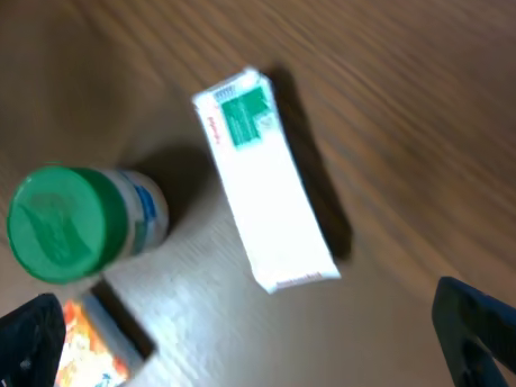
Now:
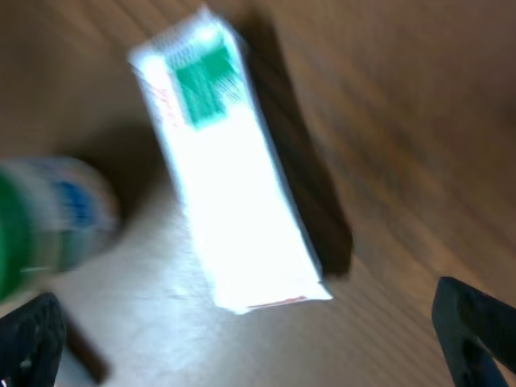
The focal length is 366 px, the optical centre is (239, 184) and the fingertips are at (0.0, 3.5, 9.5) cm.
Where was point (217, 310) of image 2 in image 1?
[249, 291]
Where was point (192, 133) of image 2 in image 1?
[235, 152]
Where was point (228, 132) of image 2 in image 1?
[263, 153]
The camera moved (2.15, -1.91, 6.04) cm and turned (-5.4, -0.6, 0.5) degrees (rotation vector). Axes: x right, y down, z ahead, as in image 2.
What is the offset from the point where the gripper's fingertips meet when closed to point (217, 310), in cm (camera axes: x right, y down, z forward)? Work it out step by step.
Same point in image 1: (249, 291)
Lens distortion: small
Corrected for the turn = (249, 291) rotated by (5.4, 0.6, -0.5) degrees = (253, 254)
Shift in y = 254 - 310 = -56 px
Pixels from centre = 254 - 184 = 70 px
Depth = (focal length * move down - pixels from centre * move ahead) / shift = (366 * (-1.91) - 70 * 6.04) / (-56) = (-699.06 - 422.8) / (-56) = -1121.86 / (-56) = 20.0 cm
Right of the camera = (x - centre x) * depth / focal length = (217 - 239) * 20.0 / 366 = -1.2 cm
Down from the camera = (y - centre y) * depth / focal length = (310 - 184) * 20.0 / 366 = 6.9 cm
Offset = (right, down, depth) - fingertips = (-1.2, 6.9, 20.0) - (0.0, 3.5, 9.5) = (-1.2, 3.4, 10.5) cm
Between the fingers? no
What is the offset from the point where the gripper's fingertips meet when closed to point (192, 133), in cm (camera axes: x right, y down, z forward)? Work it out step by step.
Same point in image 1: (235, 152)
Lens distortion: small
Corrected for the turn = (235, 152) rotated by (5.4, 0.6, -0.5) degrees = (238, 117)
Shift in x = 238 - 192 = 46 px
Pixels from centre = 238 - 239 = -1 px
Depth = (focal length * move right - pixels from centre * move ahead) / shift = (366 * 2.15 - (-1) * 6.04) / 46 = (786.9 - (-6.04)) / 46 = 792.94 / 46 = 17.2 cm
Right of the camera = (x - centre x) * depth / focal length = (192 - 239) * 17.2 / 366 = -2.2 cm
Down from the camera = (y - centre y) * depth / focal length = (133 - 184) * 17.2 / 366 = -2.4 cm
Offset = (right, down, depth) - fingertips = (-2.2, -2.4, 17.2) - (0.0, 3.5, 9.5) = (-2.2, -5.9, 7.7) cm
Between the fingers? no
